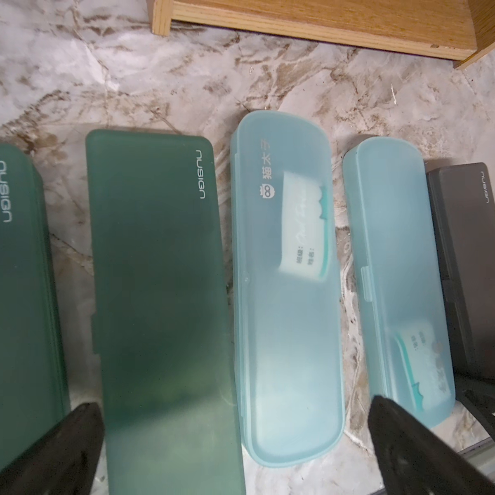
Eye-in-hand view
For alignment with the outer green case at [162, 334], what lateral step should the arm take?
Left by 1.5 inches
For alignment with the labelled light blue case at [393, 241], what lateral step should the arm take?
Right by 4.9 inches
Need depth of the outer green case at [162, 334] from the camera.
About 5.6 inches
